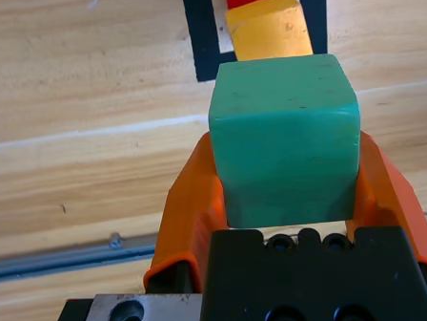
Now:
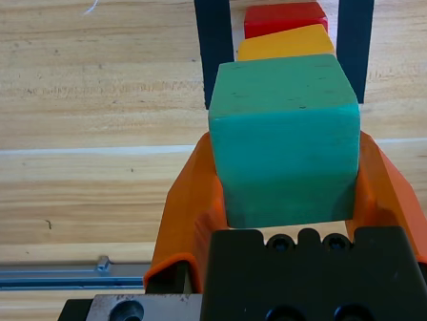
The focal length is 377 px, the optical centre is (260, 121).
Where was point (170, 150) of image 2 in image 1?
[169, 122]
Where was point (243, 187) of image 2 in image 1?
moved
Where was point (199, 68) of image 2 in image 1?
[189, 46]
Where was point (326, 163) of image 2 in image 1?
moved
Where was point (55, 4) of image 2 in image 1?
[62, 1]
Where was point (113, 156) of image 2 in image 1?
[119, 134]
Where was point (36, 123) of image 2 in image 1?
[48, 111]
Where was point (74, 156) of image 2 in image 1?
[84, 138]
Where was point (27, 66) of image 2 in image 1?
[38, 59]
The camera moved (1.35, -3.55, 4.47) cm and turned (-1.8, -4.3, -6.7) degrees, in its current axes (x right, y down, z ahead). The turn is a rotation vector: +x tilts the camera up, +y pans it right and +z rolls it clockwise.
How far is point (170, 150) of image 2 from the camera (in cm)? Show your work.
Same point in image 1: (169, 122)
Lens distortion: small
Corrected for the turn = (169, 122) rotated by (1.8, 4.3, 6.7) degrees = (200, 101)
Shift in y = 101 - 150 = -49 px
Pixels from centre = 101 - 121 = -20 px
Depth = (focal length · move down - pixels from centre · move ahead) / shift = (377 · (-3.55) - (-20) · 4.47) / (-49) = (-1338.35 - (-89.4)) / (-49) = -1248.95 / (-49) = 25.5 cm
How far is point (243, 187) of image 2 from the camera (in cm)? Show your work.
Same point in image 1: it moved, so can't triangulate
Depth by eye ≈ 11.8 cm
